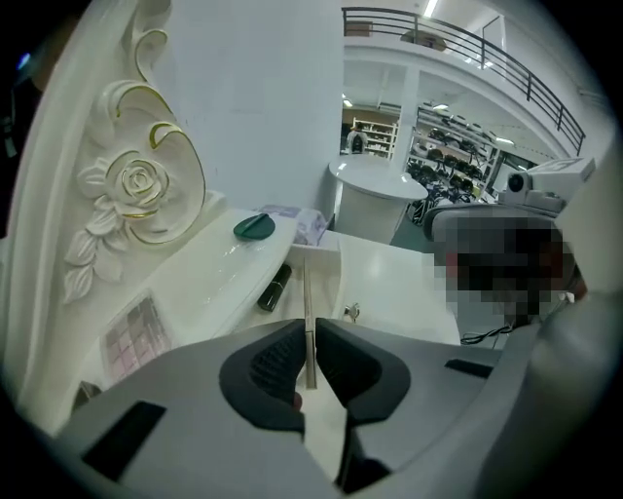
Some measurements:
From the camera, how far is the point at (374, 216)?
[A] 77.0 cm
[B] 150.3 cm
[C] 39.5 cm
A
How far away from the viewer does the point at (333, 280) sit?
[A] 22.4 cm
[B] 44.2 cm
A
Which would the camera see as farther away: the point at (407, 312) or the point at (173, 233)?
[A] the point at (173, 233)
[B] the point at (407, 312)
B
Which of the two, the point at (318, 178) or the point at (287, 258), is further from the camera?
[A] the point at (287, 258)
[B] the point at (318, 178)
B
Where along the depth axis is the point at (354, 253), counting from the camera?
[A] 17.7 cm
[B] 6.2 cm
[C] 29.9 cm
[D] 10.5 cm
C
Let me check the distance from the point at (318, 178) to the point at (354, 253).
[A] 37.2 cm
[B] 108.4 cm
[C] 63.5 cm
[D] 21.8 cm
C
